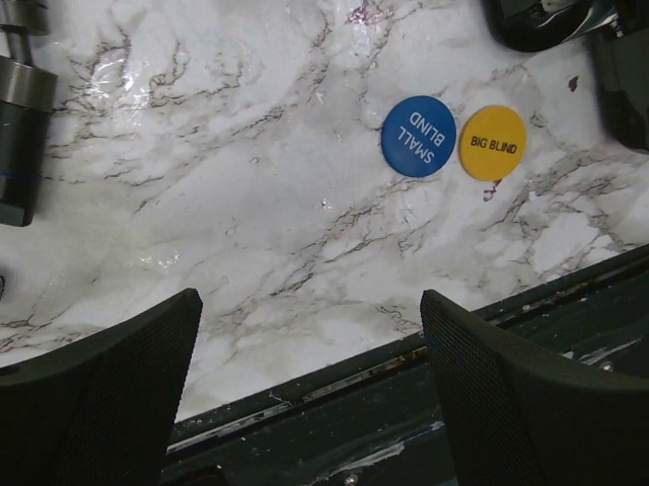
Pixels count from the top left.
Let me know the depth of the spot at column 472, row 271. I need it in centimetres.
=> Approximately 28.5 centimetres
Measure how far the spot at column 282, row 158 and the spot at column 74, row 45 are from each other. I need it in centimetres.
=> Approximately 11.5 centimetres
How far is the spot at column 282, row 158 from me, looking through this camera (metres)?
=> Approximately 0.230 metres
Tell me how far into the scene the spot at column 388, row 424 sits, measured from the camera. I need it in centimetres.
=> Approximately 31.0 centimetres
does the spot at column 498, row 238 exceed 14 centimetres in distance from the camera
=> Yes
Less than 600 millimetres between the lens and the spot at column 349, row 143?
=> Yes
